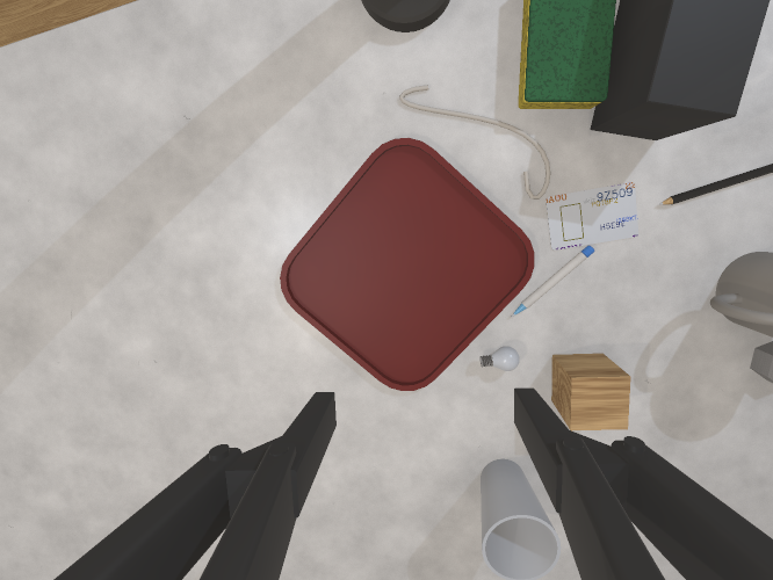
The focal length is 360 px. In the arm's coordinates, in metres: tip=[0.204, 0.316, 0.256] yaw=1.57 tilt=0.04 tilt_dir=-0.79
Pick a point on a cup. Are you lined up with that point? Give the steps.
Cup: at (514, 537)
Going straight down, the gripper lands at: (428, 276)
Error right in the image ≈ 0.083 m
Error up in the image ≈ -0.262 m
Image right, in the arm's axes = (cos(yaw), sin(yaw)) = (cos(1.57), sin(1.57)) = (0.001, 1.000)
Image up, in the arm's axes = (-sin(yaw), cos(yaw)) = (-1.000, 0.001)
Move = error right × image right + error up × image up = 0.083 × (0.001, 1.000) + (-0.262) × (-1.000, 0.001) = (0.262, 0.083) m
New position = tip + move = (0.204, 0.316) + (0.262, 0.083) = (0.466, 0.399) m
Distance to move = √(0.262² + 0.083²) = 0.275 m
Lined up (within 0.02 m)? 0.275 ≥ 0.02, so no
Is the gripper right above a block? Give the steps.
Block: at (590, 392)
Going straight down, the gripper lands at: (428, 276)
Error right in the image ≈ 0.147 m
Error up in the image ≈ -0.102 m
Image right, in the arm's axes = (cos(yaw), sin(yaw)) = (cos(1.57), sin(1.57)) = (0.001, 1.000)
Image up, in the arm's axes = (-sin(yaw), cos(yaw)) = (-1.000, 0.001)
Move = error right × image right + error up × image up = 0.147 × (0.001, 1.000) + (-0.102) × (-1.000, 0.001) = (0.102, 0.147) m
New position = tip + move = (0.204, 0.316) + (0.102, 0.147) = (0.306, 0.463) m
Distance to move = √(0.102² + 0.147²) = 0.179 m
Lined up (within 0.02 m)? 0.179 ≥ 0.02, so no
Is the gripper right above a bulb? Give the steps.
Bulb: at (501, 359)
Going straight down, the gripper lands at: (428, 276)
Error right in the image ≈ 0.072 m
Error up in the image ≈ -0.082 m
Image right, in the arm's axes = (cos(yaw), sin(yaw)) = (cos(1.57), sin(1.57)) = (0.001, 1.000)
Image up, in the arm's axes = (-sin(yaw), cos(yaw)) = (-1.000, 0.001)
Move = error right × image right + error up × image up = 0.072 × (0.001, 1.000) + (-0.082) × (-1.000, 0.001) = (0.082, 0.072) m
New position = tip + move = (0.204, 0.316) + (0.082, 0.072) = (0.286, 0.388) m
Distance to move = √(0.082² + 0.072²) = 0.109 m
Lined up (within 0.02 m)? 0.109 ≥ 0.02, so no
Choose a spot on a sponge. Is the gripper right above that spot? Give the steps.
Sponge: at (568, 34)
Going straight down, the gripper lands at: (428, 276)
Error right in the image ≈ 0.122 m
Error up in the image ≈ 0.212 m
Image right, in the arm's axes = (cos(yaw), sin(yaw)) = (cos(1.57), sin(1.57)) = (0.001, 1.000)
Image up, in the arm's axes = (-sin(yaw), cos(yaw)) = (-1.000, 0.001)
Move = error right × image right + error up × image up = 0.122 × (0.001, 1.000) + 0.212 × (-1.000, 0.001) = (-0.212, 0.122) m
New position = tip + move = (0.204, 0.316) + (-0.212, 0.122) = (-0.008, 0.438) m
Distance to move = √((-0.212)² + 0.122²) = 0.245 m
Lined up (within 0.02 m)? 0.245 ≥ 0.02, so no
